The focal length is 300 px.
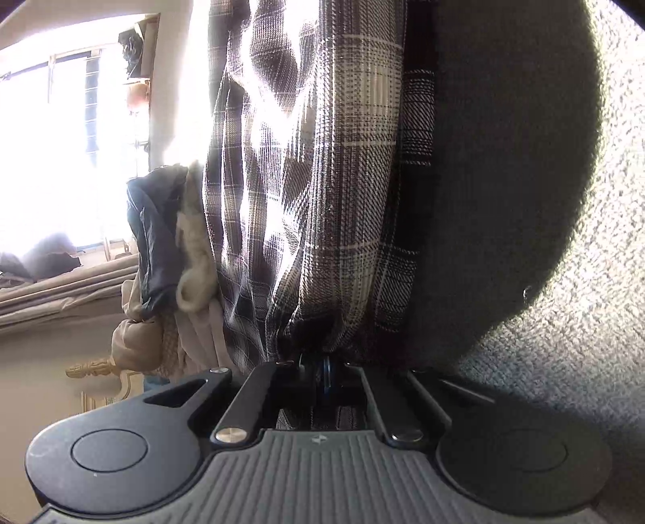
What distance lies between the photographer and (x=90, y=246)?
201.2 cm

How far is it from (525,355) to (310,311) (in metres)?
0.07

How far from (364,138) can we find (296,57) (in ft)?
0.33

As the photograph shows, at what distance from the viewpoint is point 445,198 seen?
9.3 cm

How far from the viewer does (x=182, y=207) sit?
52.1 cm

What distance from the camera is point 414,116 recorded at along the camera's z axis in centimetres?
8.7

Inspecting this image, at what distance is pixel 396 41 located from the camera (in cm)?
7.2

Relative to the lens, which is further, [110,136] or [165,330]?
[110,136]

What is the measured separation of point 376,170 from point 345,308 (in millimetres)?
49

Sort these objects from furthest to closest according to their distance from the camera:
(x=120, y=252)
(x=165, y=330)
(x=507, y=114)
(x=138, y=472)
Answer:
(x=120, y=252) > (x=165, y=330) > (x=507, y=114) > (x=138, y=472)

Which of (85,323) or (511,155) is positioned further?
(85,323)

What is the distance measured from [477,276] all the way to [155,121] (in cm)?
172.7

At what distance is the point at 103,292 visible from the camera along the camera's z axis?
1.39m

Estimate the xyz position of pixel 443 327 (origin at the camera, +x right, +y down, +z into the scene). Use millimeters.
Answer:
(45, 19, 105)

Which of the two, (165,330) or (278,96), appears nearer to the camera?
(278,96)

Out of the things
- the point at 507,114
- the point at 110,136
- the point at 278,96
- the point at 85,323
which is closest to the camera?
the point at 507,114

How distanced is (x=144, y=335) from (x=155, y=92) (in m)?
1.35

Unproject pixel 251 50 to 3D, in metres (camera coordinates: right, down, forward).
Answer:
(-0.048, -0.155, 0.161)

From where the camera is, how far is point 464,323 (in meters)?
0.10

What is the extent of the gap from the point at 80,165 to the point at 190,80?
192.4cm

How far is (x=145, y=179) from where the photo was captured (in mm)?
522

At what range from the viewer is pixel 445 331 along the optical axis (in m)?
0.10

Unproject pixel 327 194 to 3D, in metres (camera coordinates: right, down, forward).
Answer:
(0.002, -0.026, 0.091)
